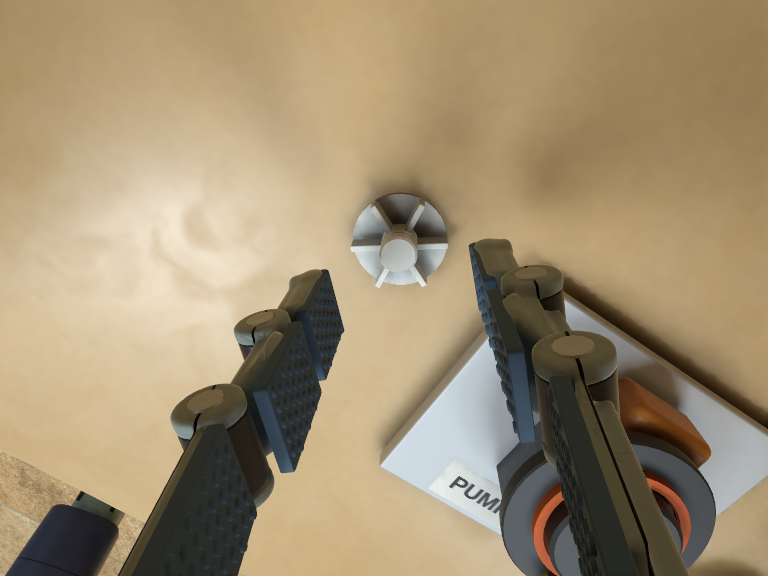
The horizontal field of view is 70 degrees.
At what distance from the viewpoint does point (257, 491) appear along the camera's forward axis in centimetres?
12.3

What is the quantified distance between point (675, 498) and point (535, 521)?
0.05m

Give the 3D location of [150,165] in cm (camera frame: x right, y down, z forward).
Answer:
(-9.8, -5.1, 23.1)

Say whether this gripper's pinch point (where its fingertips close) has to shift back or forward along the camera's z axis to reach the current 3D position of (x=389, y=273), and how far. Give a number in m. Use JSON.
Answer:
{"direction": "forward", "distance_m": 0.069}

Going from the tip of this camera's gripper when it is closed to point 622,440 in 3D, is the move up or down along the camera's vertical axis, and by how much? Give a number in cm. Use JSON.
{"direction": "down", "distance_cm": 1.7}

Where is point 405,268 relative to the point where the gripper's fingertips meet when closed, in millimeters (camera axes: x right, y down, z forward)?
(3, -16, 47)

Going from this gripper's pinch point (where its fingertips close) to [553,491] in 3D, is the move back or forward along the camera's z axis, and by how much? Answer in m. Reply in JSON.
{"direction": "forward", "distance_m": 0.045}

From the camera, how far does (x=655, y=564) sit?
0.229ft

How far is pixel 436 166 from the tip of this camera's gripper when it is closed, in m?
0.08

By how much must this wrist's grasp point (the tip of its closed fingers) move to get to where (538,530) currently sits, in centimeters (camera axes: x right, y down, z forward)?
(5.6, 8.8, 4.9)

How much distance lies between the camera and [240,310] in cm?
25.4

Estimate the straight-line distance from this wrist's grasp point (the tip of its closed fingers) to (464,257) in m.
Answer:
0.08

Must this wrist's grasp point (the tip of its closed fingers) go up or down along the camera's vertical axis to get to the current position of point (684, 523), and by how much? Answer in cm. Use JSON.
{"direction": "down", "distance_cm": 8.3}

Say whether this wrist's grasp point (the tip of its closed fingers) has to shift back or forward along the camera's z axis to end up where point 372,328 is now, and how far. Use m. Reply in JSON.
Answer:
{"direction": "forward", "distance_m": 0.083}

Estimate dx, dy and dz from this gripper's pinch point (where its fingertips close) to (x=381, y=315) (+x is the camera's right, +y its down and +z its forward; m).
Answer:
(-0.007, 0.004, 0.080)

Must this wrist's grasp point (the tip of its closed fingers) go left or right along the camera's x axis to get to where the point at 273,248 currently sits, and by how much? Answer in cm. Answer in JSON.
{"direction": "left", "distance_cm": 5.4}

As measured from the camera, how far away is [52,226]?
9.60 inches

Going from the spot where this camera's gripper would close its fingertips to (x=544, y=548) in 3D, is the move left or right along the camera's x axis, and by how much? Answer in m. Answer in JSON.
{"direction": "right", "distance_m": 0.059}

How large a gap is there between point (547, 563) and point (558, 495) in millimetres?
36
